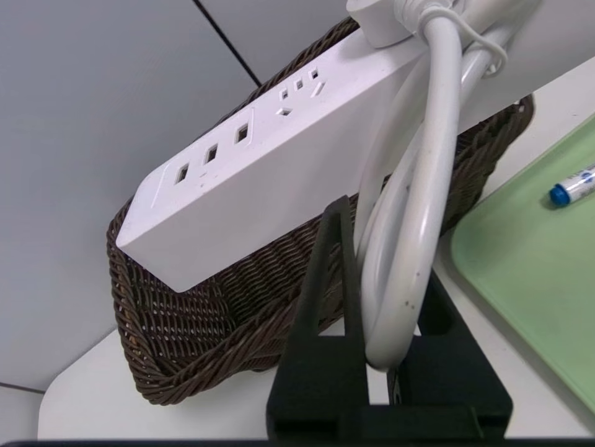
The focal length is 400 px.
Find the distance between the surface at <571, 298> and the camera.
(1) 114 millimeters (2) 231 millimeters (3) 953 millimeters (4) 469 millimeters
(2) 231 millimeters
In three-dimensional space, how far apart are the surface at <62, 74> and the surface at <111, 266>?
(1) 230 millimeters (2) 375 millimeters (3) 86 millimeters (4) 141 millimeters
(4) 141 millimeters
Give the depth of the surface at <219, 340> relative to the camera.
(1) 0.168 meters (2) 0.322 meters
(2) 0.322 meters
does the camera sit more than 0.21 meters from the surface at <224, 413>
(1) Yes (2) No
(1) Yes
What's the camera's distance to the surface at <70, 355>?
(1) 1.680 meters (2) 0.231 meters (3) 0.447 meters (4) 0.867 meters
(3) 0.447 meters
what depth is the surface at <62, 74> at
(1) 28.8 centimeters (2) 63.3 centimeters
(1) 28.8 centimeters
